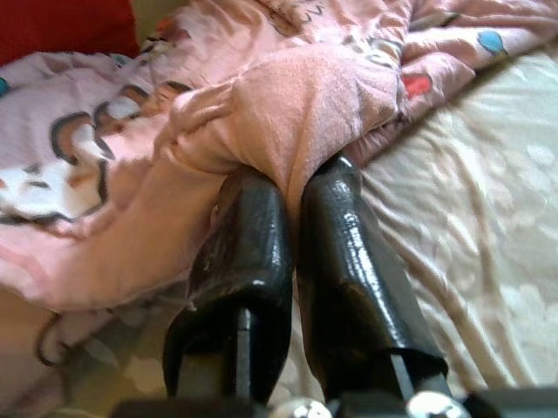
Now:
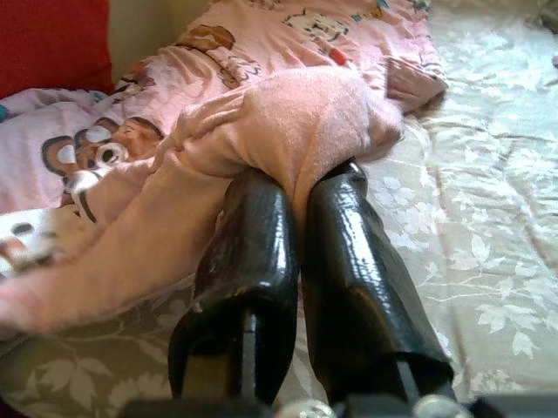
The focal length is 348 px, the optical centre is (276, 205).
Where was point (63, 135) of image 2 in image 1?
[77, 111]
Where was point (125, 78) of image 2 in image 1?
[150, 38]
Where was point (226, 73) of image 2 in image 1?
[277, 17]
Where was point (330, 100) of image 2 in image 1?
moved
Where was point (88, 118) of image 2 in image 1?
[109, 88]
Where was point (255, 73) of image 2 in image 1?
[319, 13]
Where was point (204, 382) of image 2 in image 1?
on the gripper
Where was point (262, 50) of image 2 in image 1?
out of view
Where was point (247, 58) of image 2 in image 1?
out of view
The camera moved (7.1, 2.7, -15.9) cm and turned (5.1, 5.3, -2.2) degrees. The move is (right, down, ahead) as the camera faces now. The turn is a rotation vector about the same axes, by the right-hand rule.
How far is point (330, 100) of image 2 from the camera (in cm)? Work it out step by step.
Match in image 1: it moved, so can't triangulate
Estimated depth ≈ 8.0 cm
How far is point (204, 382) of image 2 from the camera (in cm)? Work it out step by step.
Match in image 1: it moves with the camera, so can't triangulate
Estimated depth ≈ 6.4 cm
